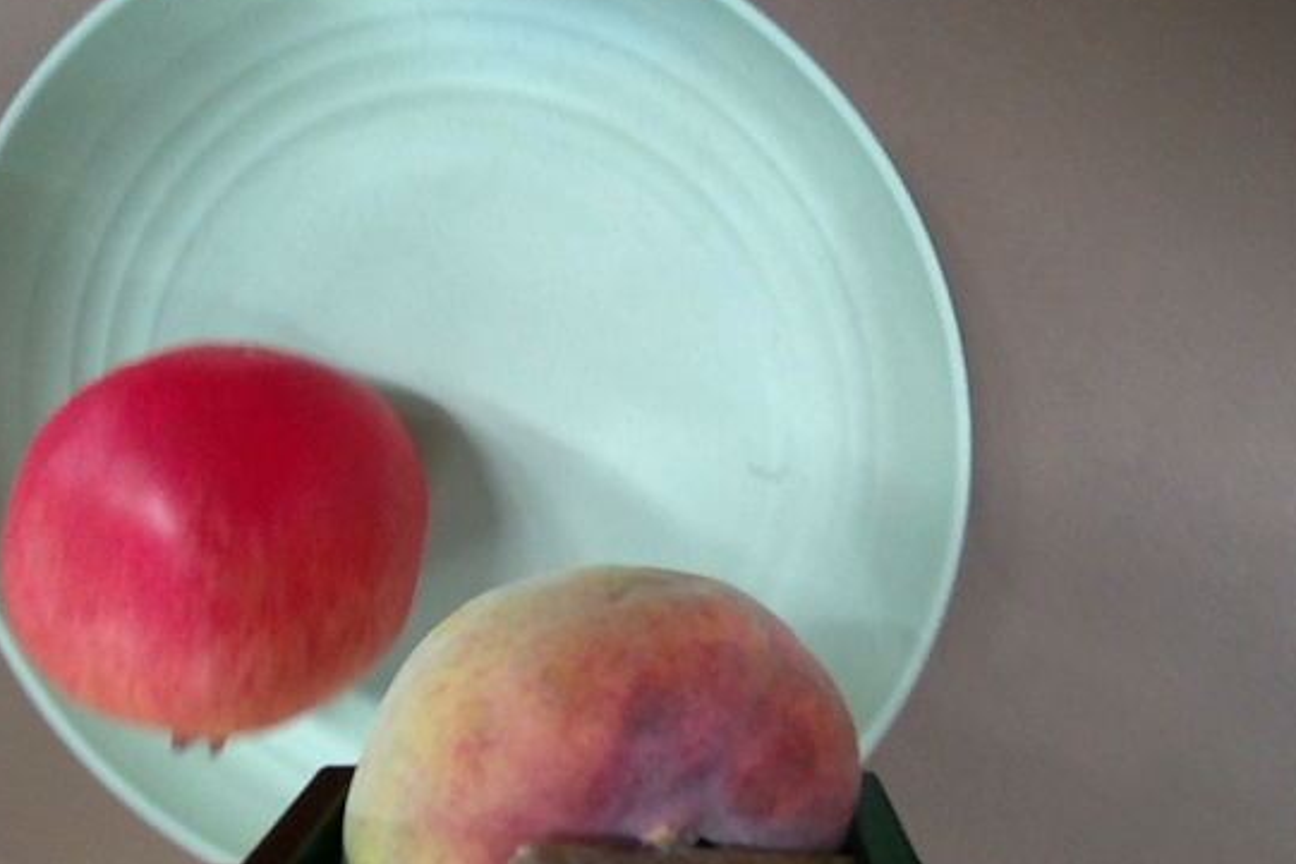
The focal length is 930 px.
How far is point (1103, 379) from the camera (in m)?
0.203
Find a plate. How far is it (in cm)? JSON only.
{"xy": [461, 149], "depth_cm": 20.3}
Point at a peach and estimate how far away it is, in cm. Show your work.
Location: (609, 700)
Endpoints: (349, 798), (852, 805)
Apparent size = √((852 − 349)² + (805 − 798)²) = 503 px
Actual size ≈ 7.0 cm
Depth = focal length × actual size / apparent size = 930 × 7.0 / 503 = 12.9 cm
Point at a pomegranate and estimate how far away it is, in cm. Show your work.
Location: (216, 522)
Endpoints: (147, 724), (282, 353)
Apparent size = √((282 − 147)² + (724 − 353)²) = 395 px
Actual size ≈ 7.3 cm
Depth = focal length × actual size / apparent size = 930 × 7.3 / 395 = 17.2 cm
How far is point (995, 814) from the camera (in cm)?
22.3
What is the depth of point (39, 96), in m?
0.187
